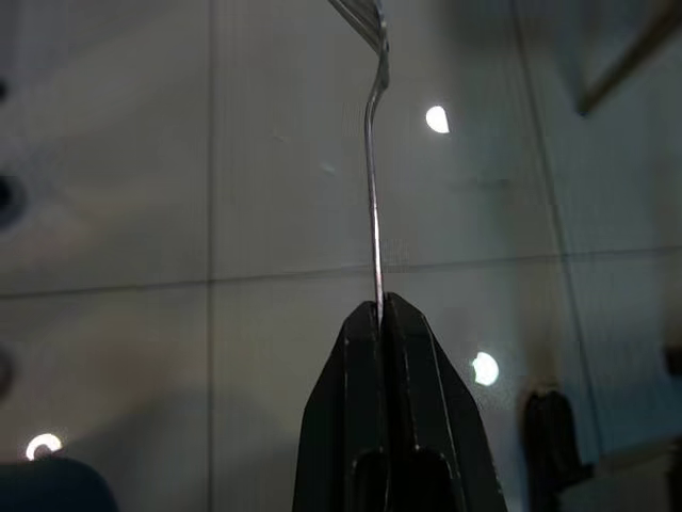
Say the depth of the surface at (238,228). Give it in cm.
74.6 centimetres
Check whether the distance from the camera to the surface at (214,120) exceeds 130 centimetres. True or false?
False
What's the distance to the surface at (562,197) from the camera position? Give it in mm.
782 millimetres
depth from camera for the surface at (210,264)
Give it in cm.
73.0 centimetres
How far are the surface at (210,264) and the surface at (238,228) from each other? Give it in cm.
7.5 centimetres
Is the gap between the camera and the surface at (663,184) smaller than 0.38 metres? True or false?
False
